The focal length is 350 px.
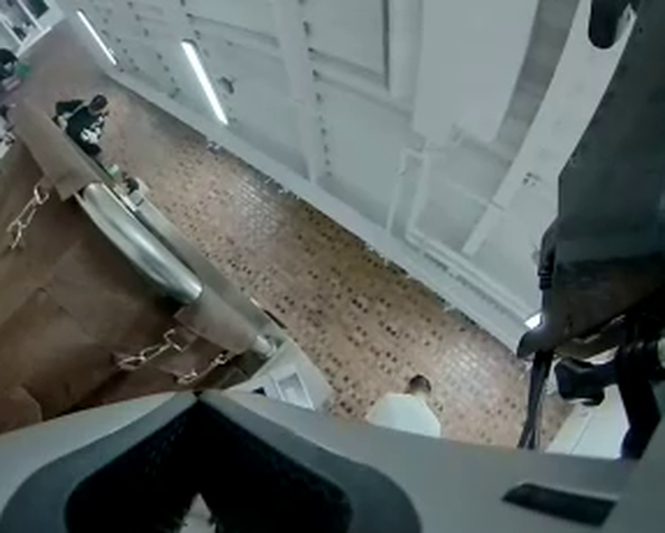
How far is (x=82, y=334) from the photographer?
0.801ft

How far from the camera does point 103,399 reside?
0.875ft

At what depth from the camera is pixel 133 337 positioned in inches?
10.65

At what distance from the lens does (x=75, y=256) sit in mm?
240

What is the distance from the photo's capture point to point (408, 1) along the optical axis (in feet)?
5.26

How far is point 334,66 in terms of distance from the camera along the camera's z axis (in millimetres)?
2300
